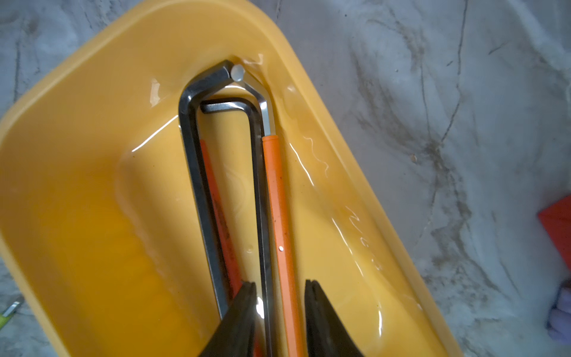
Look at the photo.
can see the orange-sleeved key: yes
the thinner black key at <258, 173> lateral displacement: left 1.7 centimeters
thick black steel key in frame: yes
